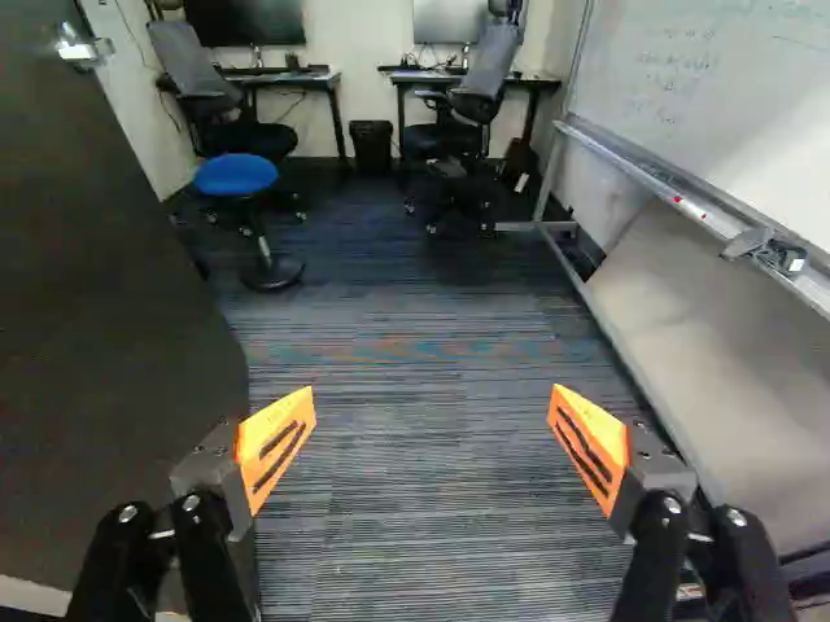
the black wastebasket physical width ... 1.0ft
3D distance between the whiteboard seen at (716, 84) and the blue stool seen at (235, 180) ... 5.2ft
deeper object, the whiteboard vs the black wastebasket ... the black wastebasket
